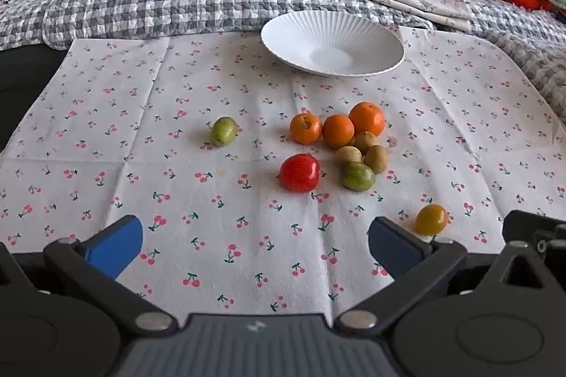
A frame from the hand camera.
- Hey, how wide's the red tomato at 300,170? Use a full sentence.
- The true width of the red tomato at 300,170 is 0.038 metres.
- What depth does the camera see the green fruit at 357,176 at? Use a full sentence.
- From where the picture was taken, the green fruit at 357,176 is about 0.315 metres away.
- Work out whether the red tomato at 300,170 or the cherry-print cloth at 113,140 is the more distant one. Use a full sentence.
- When the red tomato at 300,170 and the cherry-print cloth at 113,140 are compared by camera distance, the farther is the cherry-print cloth.
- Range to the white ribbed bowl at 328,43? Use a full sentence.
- The white ribbed bowl at 328,43 is at a depth of 0.538 metres.
